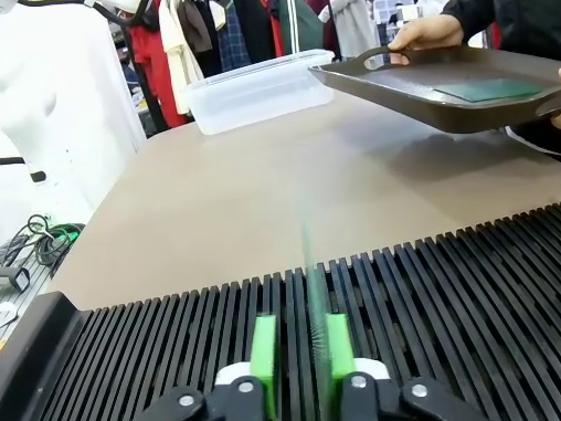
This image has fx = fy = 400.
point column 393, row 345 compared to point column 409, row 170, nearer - Point column 393, row 345
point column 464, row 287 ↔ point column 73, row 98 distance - 80.1 inches
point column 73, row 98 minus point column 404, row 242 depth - 59.2 inches
